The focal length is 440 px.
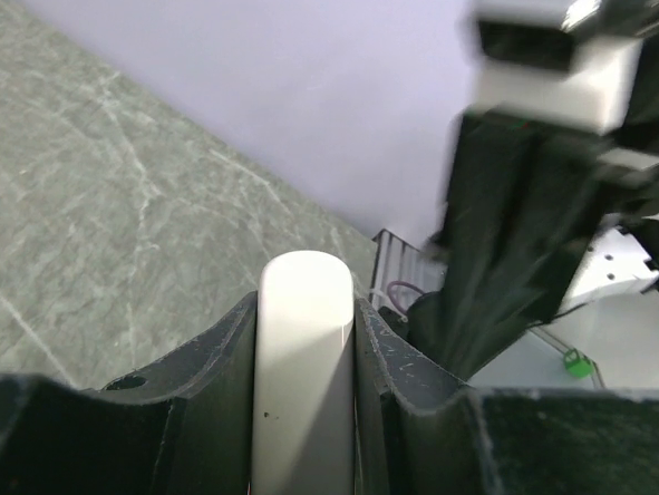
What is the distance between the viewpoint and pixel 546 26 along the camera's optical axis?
14.8 centimetres

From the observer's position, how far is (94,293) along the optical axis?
1.354 feet

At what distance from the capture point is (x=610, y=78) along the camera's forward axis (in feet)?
0.55

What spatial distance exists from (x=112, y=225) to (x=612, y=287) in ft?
1.75

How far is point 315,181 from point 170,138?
0.793 ft

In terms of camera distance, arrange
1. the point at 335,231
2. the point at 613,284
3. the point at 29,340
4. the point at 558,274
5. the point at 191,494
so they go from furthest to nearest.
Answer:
the point at 335,231
the point at 613,284
the point at 29,340
the point at 558,274
the point at 191,494

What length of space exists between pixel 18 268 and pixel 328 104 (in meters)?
0.46

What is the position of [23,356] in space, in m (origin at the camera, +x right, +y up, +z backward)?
(-0.247, -0.088, -0.346)

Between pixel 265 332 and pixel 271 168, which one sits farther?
pixel 271 168

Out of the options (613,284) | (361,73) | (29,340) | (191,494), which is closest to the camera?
(191,494)

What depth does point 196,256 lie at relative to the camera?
0.51m

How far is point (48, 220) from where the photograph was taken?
0.43 metres

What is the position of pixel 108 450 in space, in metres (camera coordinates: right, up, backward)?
(-0.025, -0.023, -0.049)

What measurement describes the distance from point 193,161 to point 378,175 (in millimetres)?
290

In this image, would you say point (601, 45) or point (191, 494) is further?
point (601, 45)

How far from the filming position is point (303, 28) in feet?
1.98

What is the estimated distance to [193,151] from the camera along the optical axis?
63.3 centimetres

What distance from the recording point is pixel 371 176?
2.362ft

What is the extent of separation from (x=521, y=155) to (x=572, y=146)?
0.061ft

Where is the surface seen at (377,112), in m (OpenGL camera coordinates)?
(0.071, 0.202, -0.654)

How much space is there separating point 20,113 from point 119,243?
8.03 inches

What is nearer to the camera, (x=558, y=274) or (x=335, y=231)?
(x=558, y=274)

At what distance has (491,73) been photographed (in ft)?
0.61
